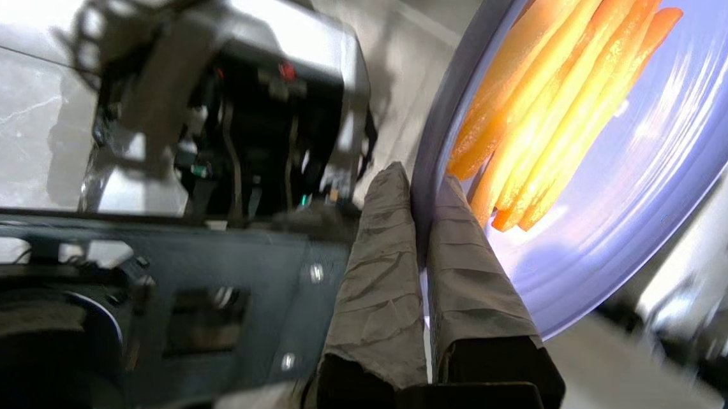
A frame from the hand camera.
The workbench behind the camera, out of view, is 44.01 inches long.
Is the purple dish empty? No, there's food in it
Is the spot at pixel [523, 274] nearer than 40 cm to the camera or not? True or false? true
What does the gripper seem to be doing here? Gripping a bowl's rim
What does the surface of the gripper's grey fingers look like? Wrapped and wrinkled, with crease lines
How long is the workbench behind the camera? The workbench behind the camera is 44.01 inches long.
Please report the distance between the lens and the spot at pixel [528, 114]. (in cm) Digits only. 14.5
